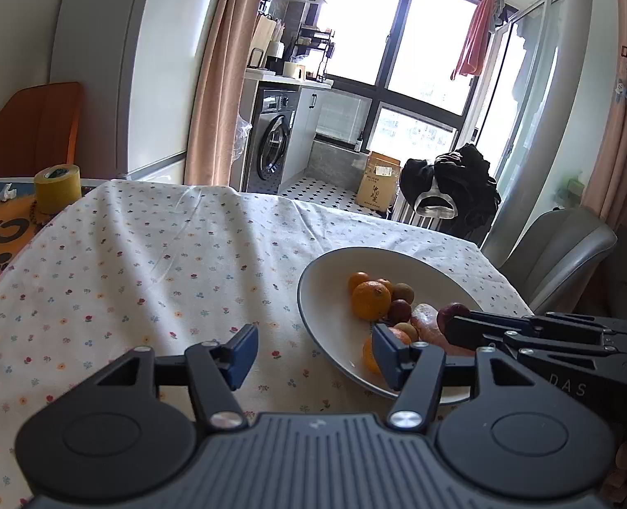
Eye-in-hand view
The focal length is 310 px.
Operator: Give me the range from the camera to the bench @ 154,262. Use feet. Number only.
Robot: 1.0
Operator: What's the distance to the spot at 439,92 from the camera position? Use feet. Number only.
Robot: 7.4
Operator: Let me know the depth of the spot at 241,178. Use feet. Number only.
Robot: 5.4
Operator: Is the camera more than 1.6 feet away from the spot at 370,364? Reply YES or NO.
Robot: NO
Operator: Depth reading at the spot at 381,145? Use feet. Number only.
Robot: 8.8
Operator: If you measured from the camera, how much farther would the spot at 318,47 be than the spot at 164,312? Use feet. Number only.
Robot: 6.6
Operator: Between the bench @ 154,262 and the spot at 370,364, how far is it? Use feet. Number only.
Robot: 0.8
